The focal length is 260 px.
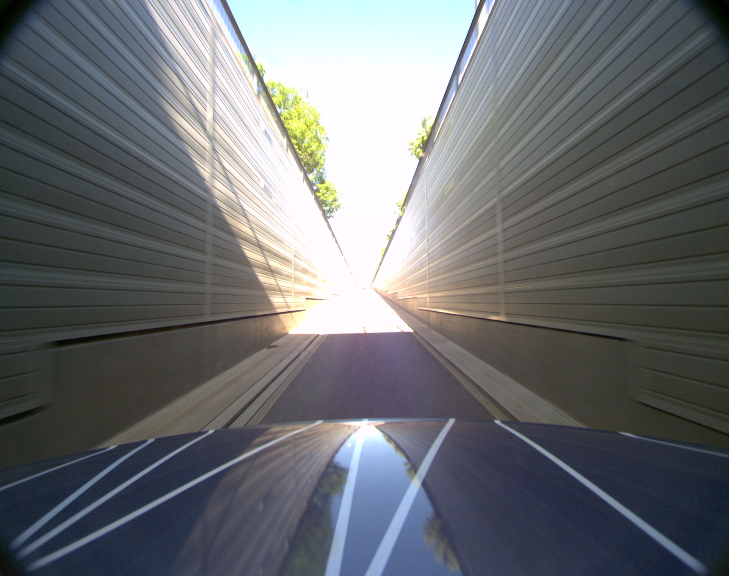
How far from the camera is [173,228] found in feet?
11.7

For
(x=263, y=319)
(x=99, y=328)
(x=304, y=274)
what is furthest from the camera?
(x=304, y=274)

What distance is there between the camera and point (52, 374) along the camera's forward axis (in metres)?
2.17

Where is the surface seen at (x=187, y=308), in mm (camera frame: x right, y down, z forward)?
(-2668, 260, 3826)

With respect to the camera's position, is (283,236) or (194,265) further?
(283,236)

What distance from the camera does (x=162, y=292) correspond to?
3.34 m

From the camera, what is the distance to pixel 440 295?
25.4 feet

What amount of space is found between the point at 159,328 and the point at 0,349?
1412 mm

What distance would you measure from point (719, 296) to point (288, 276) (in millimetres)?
8507

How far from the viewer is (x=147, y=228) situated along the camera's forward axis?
3115 mm

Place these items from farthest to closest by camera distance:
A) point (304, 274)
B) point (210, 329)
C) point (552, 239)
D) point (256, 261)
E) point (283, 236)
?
point (304, 274), point (283, 236), point (256, 261), point (210, 329), point (552, 239)

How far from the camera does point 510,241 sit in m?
3.91

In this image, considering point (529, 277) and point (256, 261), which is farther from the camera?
point (256, 261)

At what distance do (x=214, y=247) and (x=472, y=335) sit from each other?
17.4 feet

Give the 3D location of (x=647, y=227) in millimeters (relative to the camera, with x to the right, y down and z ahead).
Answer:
(2183, -493, 1987)

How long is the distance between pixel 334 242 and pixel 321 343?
49.9 feet

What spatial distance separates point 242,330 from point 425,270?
642 cm

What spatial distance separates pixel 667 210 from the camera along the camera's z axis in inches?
73.3

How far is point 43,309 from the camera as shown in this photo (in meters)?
2.12

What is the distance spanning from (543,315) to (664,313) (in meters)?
1.31

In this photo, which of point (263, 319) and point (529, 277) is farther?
point (263, 319)

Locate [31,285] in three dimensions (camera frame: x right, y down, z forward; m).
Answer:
(-2.67, -0.04, 2.05)

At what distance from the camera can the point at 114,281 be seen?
2.71m
